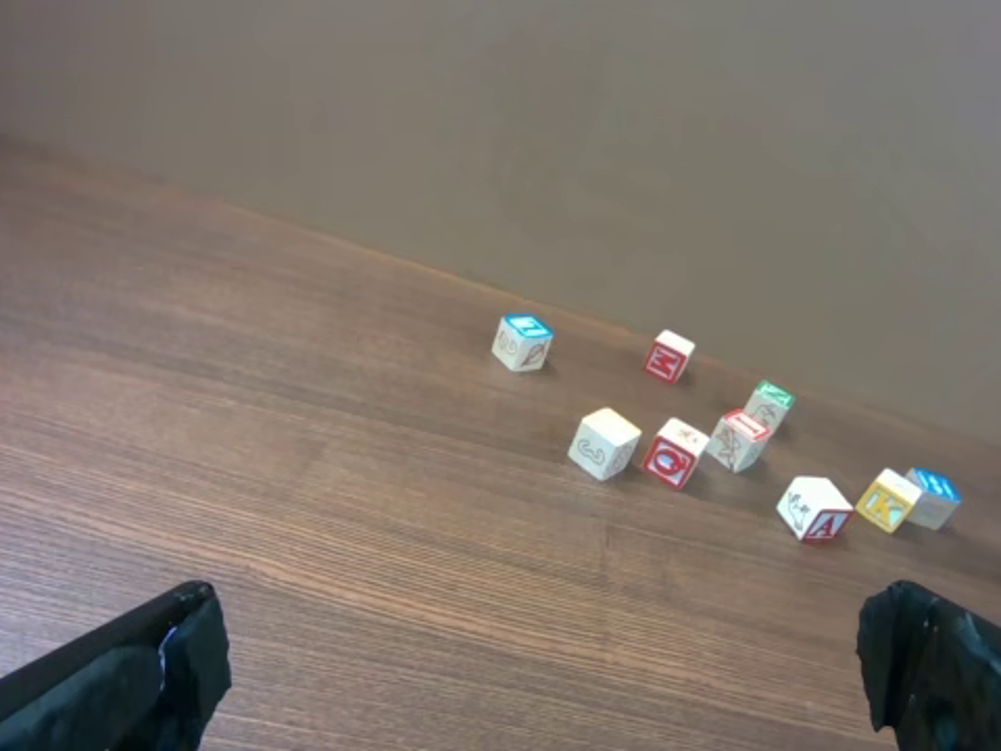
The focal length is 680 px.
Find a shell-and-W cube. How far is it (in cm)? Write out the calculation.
Pixel: (522, 343)
Opposite edges: (514, 371), (530, 316)
Apparent size = √((530 - 514)² + (371 - 316)²) = 57 px
Actual size ≈ 4.2 cm
Distance from the camera = focal length · actual size / apparent size = 680 · 4.2 / 57 = 50.1 cm
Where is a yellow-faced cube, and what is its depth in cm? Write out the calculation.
Pixel: (887, 501)
Opposite edges: (872, 523), (906, 478)
Apparent size = √((906 - 872)² + (523 - 478)²) = 56 px
Actual size ≈ 4.1 cm
Distance from the camera = focal length · actual size / apparent size = 680 · 4.1 / 56 = 49.8 cm
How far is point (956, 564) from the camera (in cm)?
47.6
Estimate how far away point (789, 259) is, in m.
0.606
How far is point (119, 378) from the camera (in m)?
0.360
